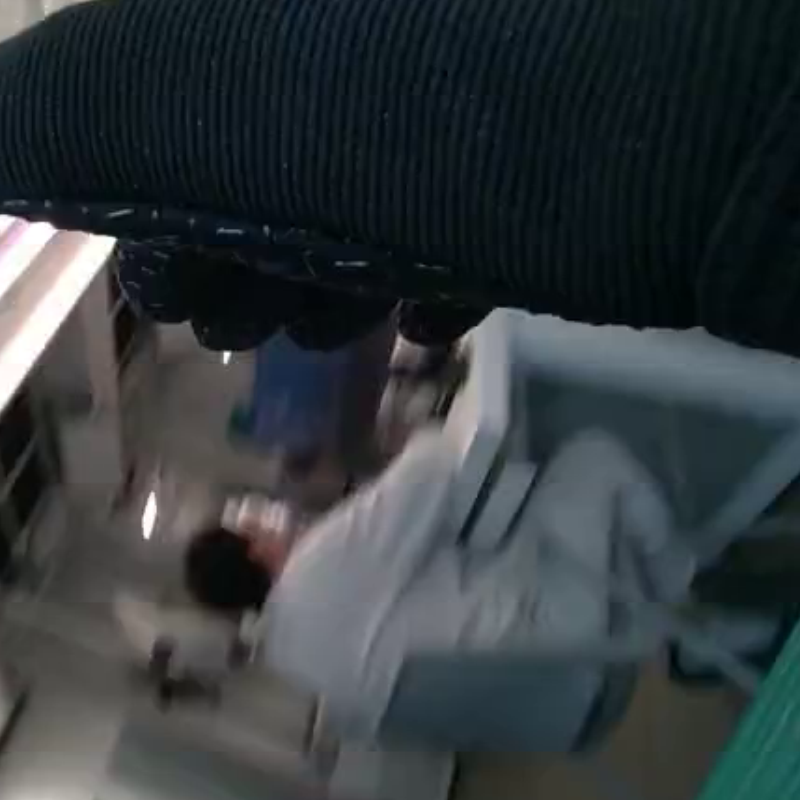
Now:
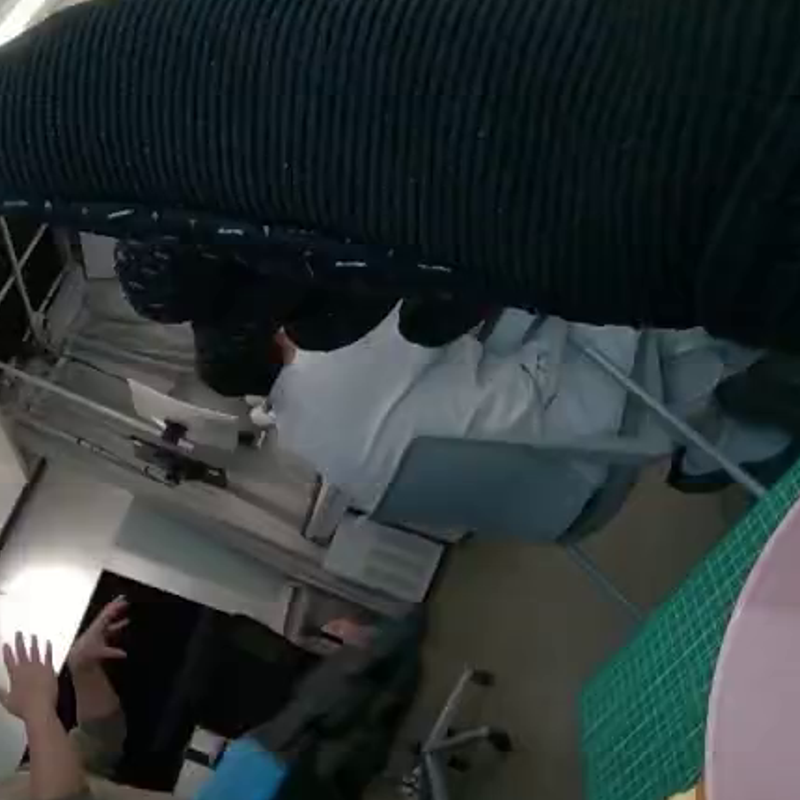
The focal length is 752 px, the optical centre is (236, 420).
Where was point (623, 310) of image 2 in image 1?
on the gripper
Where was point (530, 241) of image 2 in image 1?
on the gripper
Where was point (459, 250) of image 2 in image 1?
on the gripper
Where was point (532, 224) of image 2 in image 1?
on the gripper
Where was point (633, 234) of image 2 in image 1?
on the gripper
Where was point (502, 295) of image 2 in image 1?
on the gripper
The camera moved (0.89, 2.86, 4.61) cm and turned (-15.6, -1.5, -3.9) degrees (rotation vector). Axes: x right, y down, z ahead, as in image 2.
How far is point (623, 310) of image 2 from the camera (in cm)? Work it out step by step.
Match in image 1: it moves with the camera, so can't triangulate
Depth by eye ≈ 7.4 cm
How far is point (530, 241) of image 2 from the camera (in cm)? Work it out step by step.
Match in image 1: it moves with the camera, so can't triangulate
Depth by eye ≈ 7.3 cm
